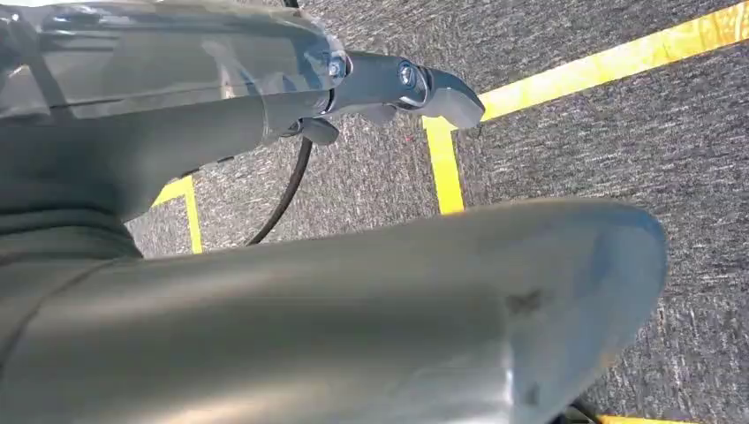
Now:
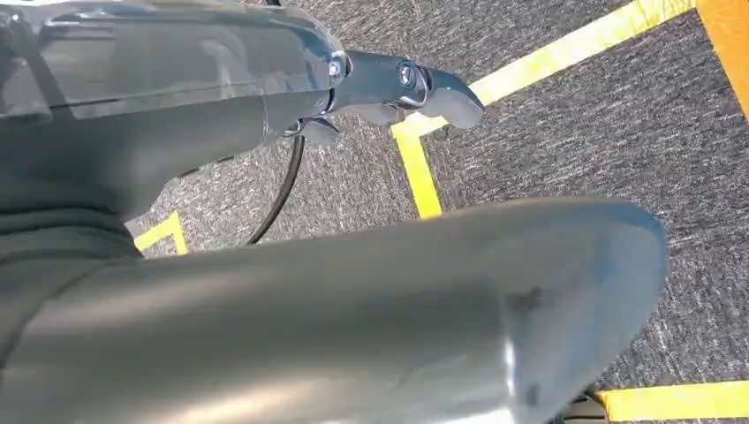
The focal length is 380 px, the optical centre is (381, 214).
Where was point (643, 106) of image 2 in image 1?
[698, 131]
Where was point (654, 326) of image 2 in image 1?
[670, 360]
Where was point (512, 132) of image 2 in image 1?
[551, 140]
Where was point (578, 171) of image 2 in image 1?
[616, 190]
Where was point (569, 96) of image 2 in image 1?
[618, 110]
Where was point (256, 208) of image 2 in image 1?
[271, 182]
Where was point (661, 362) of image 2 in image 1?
[673, 397]
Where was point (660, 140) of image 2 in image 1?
[711, 169]
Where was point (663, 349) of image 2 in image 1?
[677, 384]
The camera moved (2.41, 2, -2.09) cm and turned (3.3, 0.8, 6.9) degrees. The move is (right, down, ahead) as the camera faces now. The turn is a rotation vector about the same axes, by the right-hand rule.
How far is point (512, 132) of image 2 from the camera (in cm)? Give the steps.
Match in image 1: (551, 140)
Lens distortion: small
Corrected for the turn = (551, 140) rotated by (-3.3, -0.8, -6.9) degrees = (534, 144)
Shift in x = 534 - 512 = 22 px
Pixels from centre = 534 - 381 = 153 px
Depth = (focal length × move right - pixels from centre × move ahead) / shift = (380 × 2.41 - 153 × (-2.09)) / 22 = (915.8 - (-319.77)) / 22 = 1235.57 / 22 = 56.2 cm
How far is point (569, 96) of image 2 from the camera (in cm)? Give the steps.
Match in image 1: (618, 110)
Lens distortion: small
Corrected for the turn = (618, 110) rotated by (-3.3, -0.8, -6.9) degrees = (595, 107)
Shift in x = 595 - 569 = 26 px
Pixels from centre = 595 - 381 = 214 px
Depth = (focal length × move right - pixels from centre × move ahead) / shift = (380 × 2.41 - 214 × (-2.09)) / 26 = (915.8 - (-447.26)) / 26 = 1363.06 / 26 = 52.4 cm
